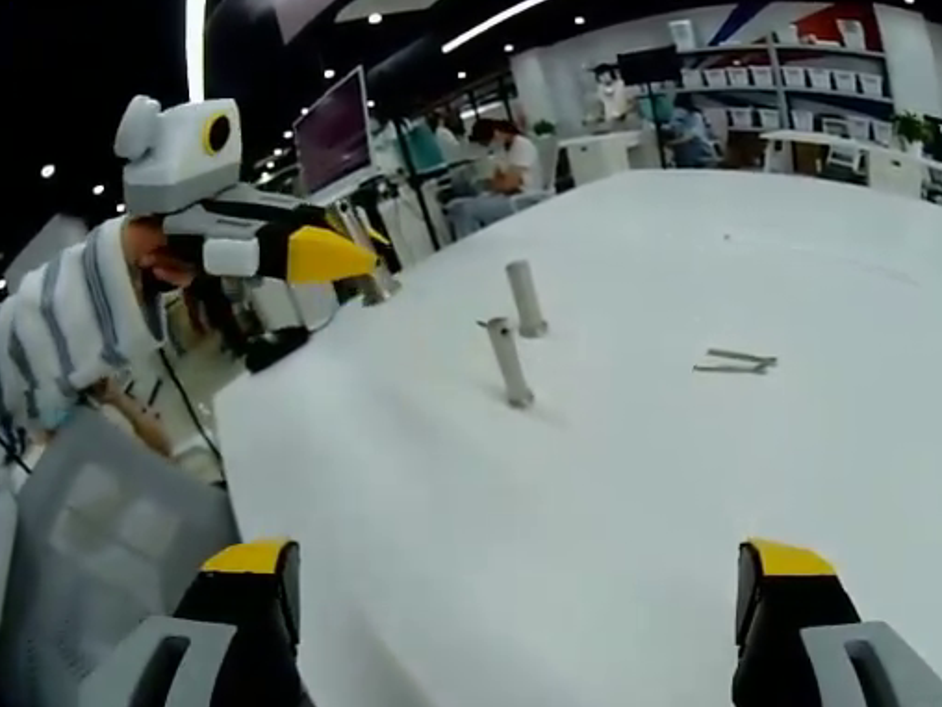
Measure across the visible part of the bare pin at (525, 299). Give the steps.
Physical size ~ 6.8 cm
Edge pixels: (517, 260), (534, 336)
Size in the image = sqrt((534 - 517)**2 + (336 - 260)**2) = 78 px
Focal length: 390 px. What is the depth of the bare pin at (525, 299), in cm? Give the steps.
Depth = focal length * physical size / size in the image = 390 * 6.8 / 78 = 34.0 cm
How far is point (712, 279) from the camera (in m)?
0.348
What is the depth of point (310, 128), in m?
0.720
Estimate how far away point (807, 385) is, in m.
0.201
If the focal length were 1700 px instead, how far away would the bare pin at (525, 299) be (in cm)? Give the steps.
Depth = focal length * physical size / size in the image = 1700 * 6.8 / 78 = 148.2 cm
